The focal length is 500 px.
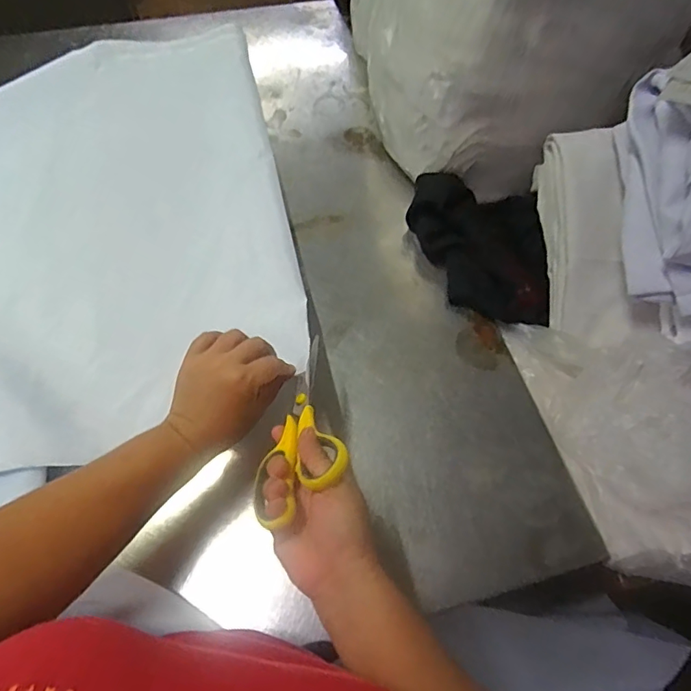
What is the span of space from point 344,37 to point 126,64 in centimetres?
38.2

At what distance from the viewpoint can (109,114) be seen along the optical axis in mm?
730

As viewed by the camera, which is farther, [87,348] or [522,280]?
[522,280]

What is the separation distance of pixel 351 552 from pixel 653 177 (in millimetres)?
478

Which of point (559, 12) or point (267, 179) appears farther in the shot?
point (267, 179)

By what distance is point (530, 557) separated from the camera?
477mm

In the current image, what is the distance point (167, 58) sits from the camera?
2.726 feet

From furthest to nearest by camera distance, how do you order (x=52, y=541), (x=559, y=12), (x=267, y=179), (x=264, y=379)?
(x=267, y=179)
(x=559, y=12)
(x=264, y=379)
(x=52, y=541)

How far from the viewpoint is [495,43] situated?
21.32 inches

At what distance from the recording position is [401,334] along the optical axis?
59.9 centimetres

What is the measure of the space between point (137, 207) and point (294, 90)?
13.45 inches

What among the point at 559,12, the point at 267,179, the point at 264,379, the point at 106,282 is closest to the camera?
the point at 264,379

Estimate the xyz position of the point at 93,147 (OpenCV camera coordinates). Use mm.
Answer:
(-355, -280, 700)

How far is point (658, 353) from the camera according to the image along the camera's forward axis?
51.6 cm

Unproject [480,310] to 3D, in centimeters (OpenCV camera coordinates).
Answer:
(16.9, -4.3, 61.9)

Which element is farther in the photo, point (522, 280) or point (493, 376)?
point (522, 280)

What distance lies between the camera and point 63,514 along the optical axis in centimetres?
34.1

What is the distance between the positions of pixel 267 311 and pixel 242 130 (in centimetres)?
32.7

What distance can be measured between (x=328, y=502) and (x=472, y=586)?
0.689ft

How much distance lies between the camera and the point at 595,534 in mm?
490

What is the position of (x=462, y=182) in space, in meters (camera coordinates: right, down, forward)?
(0.156, -0.217, 0.658)

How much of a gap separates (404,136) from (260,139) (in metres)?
0.212

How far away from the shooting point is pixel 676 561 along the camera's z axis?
1.537 feet
